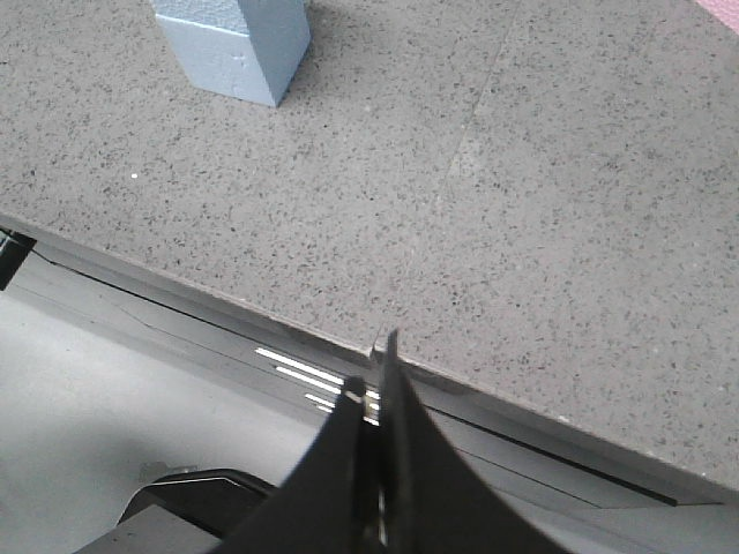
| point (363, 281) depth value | 30.6 cm. |
